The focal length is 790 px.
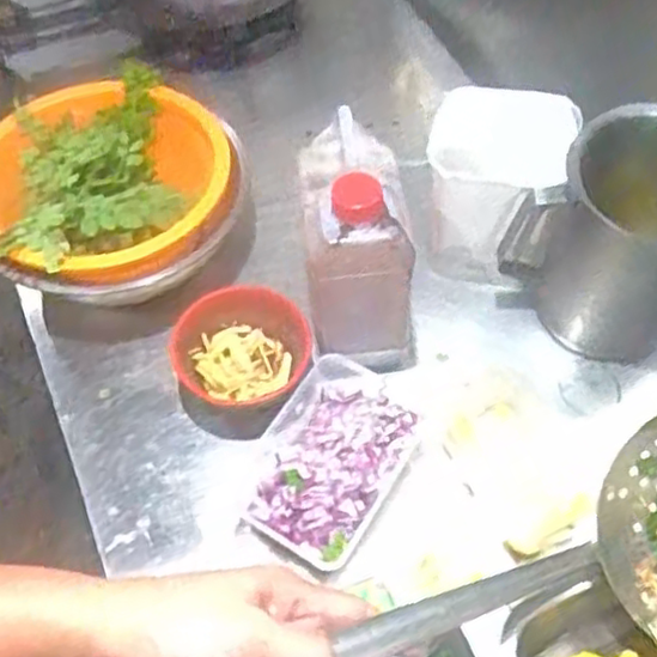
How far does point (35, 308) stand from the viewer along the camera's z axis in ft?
2.56

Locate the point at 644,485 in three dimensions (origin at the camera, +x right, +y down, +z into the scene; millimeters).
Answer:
(201, 100, 496)

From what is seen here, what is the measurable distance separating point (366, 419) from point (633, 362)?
278 mm

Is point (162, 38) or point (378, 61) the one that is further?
point (378, 61)

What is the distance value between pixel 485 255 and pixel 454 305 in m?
0.07

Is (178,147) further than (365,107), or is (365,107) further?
(365,107)

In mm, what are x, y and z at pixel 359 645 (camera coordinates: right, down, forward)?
(15, 153, 378)

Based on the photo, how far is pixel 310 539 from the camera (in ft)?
2.11

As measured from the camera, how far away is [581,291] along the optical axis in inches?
29.73

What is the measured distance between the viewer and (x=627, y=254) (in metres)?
0.68

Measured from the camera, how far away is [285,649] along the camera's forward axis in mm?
335

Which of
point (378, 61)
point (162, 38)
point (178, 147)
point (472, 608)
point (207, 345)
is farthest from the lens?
point (378, 61)

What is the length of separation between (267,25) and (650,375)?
0.66 metres

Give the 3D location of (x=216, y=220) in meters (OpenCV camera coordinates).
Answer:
(-0.111, -0.107, 0.784)

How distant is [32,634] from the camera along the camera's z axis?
13.29 inches

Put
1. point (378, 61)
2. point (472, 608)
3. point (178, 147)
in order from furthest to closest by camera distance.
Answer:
point (378, 61), point (178, 147), point (472, 608)

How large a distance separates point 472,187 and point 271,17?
1.585ft

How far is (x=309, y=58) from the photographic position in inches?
42.52

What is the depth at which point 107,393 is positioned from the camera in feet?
2.53

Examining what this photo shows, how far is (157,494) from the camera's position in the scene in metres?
0.72

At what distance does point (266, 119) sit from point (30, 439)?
0.79 m

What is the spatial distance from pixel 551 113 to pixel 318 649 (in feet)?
1.77

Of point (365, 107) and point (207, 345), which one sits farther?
point (365, 107)
